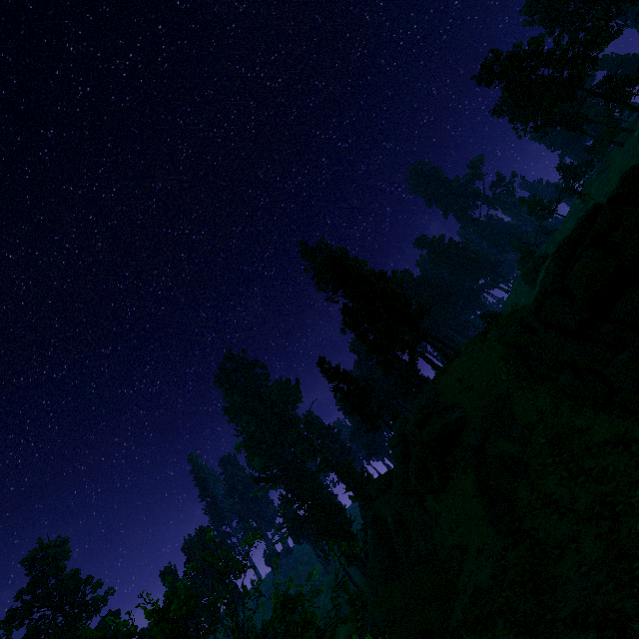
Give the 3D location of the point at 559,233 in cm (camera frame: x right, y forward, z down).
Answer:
(4629, 6159, -1665)

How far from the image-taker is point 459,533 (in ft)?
62.6

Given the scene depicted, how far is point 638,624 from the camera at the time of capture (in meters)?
8.33

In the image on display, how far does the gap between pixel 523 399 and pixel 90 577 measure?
98066 millimetres

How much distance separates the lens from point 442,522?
22047 mm

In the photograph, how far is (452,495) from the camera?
1991cm

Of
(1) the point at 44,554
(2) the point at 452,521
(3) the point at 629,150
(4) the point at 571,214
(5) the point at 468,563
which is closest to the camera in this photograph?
(5) the point at 468,563

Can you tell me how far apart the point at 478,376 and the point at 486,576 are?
9.90m

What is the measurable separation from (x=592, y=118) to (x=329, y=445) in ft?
324

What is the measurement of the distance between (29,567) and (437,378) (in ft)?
319

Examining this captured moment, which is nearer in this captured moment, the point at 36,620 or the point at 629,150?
the point at 629,150

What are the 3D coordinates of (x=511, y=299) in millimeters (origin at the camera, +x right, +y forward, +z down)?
(45117, 75000, -4805)

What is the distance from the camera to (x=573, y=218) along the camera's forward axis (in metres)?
58.0

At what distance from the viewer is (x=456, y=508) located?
64.2 feet

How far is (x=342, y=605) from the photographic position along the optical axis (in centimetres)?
6781

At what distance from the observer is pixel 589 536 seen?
11.3 metres

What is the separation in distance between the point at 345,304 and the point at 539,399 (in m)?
29.7

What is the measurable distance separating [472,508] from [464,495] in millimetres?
898

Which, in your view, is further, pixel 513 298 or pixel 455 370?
pixel 513 298

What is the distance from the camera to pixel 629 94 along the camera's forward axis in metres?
33.3

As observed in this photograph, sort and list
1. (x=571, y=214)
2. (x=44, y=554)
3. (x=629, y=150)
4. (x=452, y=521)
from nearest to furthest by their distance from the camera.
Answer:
(x=452, y=521) < (x=629, y=150) < (x=571, y=214) < (x=44, y=554)

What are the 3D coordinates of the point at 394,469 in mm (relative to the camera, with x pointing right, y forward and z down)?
(8376, 35500, 16696)

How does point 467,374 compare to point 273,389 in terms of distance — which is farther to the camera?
point 273,389
